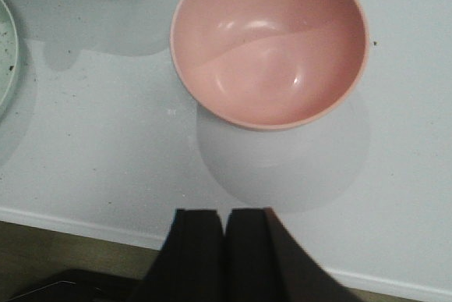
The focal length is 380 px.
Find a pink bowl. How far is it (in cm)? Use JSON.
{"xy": [270, 37], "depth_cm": 31.6}
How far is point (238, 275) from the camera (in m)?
0.084
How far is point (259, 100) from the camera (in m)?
0.303
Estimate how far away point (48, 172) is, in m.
0.303
